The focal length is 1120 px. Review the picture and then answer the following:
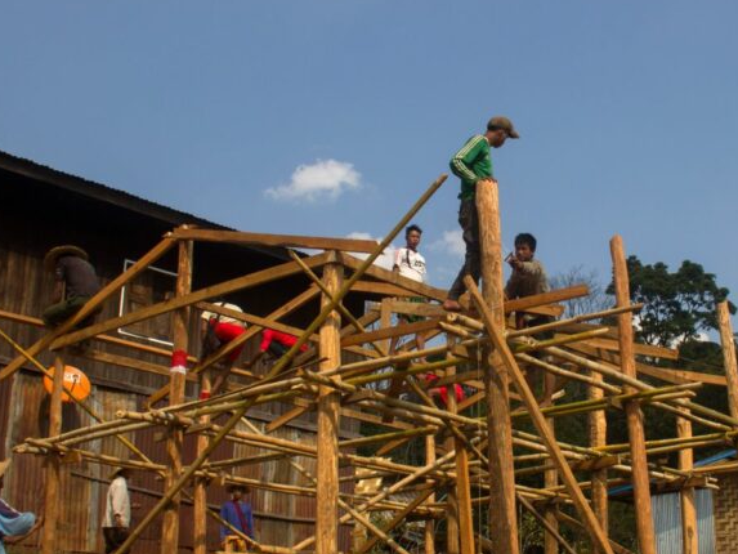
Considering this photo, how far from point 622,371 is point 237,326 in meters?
4.08

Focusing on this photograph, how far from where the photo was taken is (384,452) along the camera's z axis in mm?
13551

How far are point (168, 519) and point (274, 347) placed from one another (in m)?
3.15

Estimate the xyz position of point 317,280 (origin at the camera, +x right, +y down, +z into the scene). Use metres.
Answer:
(-0.41, 0.03, 8.98)

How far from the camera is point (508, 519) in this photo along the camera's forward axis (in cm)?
806

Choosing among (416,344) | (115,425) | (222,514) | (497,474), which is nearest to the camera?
(497,474)

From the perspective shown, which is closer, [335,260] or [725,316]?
[335,260]

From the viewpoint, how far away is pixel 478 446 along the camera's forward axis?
1093cm

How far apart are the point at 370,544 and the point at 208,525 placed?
209 inches

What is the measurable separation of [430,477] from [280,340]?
7.35ft

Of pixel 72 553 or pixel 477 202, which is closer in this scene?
pixel 477 202

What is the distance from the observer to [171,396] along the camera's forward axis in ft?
34.2

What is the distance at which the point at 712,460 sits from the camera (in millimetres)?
21958

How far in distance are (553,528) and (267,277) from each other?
4168 millimetres

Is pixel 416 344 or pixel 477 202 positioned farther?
pixel 416 344

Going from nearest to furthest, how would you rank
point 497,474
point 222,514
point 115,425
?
point 497,474, point 115,425, point 222,514

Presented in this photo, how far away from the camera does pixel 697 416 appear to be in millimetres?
10443

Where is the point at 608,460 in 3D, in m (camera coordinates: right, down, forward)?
(2.34, 1.79, 10.80)

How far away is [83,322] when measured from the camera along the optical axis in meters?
11.6

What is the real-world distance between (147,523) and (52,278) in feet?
28.2

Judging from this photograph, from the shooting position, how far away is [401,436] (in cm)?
1126

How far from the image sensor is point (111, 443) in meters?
17.2

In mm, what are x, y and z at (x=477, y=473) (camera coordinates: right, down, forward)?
(1131, 2055, 11625)
